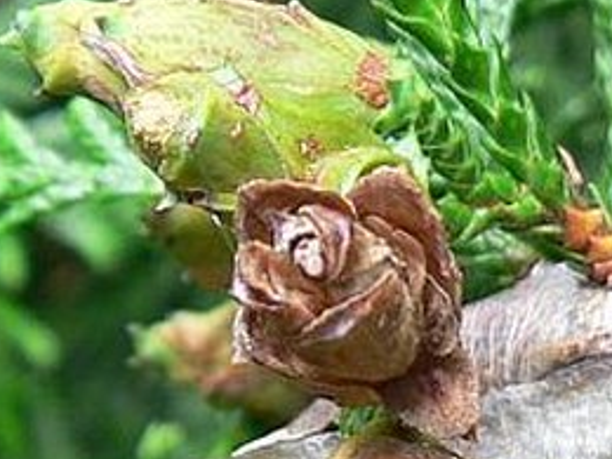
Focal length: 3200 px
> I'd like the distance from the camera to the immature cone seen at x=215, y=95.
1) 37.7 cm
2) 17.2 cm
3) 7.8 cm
2
